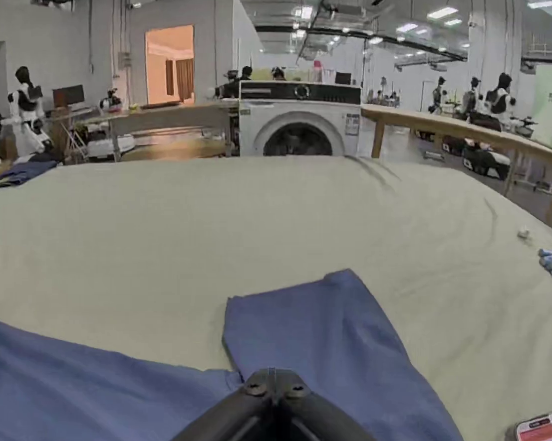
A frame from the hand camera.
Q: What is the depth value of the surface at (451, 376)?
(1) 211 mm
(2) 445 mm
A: (1) 211 mm
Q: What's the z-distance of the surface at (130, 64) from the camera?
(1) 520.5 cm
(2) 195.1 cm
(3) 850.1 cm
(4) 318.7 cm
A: (1) 520.5 cm
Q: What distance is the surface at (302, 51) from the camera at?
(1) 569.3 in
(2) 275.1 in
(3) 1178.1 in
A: (2) 275.1 in
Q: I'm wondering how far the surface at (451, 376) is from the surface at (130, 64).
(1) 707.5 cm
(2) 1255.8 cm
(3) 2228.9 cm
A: (1) 707.5 cm
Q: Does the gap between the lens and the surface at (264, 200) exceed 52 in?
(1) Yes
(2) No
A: (2) No
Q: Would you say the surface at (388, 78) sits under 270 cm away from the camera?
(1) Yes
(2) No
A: (2) No
